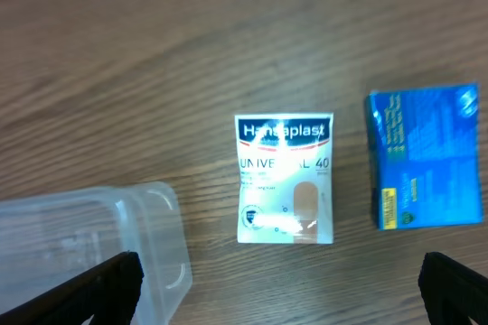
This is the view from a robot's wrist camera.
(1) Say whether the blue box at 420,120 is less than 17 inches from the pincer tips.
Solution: yes
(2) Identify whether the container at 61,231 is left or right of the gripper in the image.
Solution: left
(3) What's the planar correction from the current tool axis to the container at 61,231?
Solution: left: 8.7 inches, down: 4.6 inches
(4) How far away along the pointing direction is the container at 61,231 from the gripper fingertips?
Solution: 6.5 inches
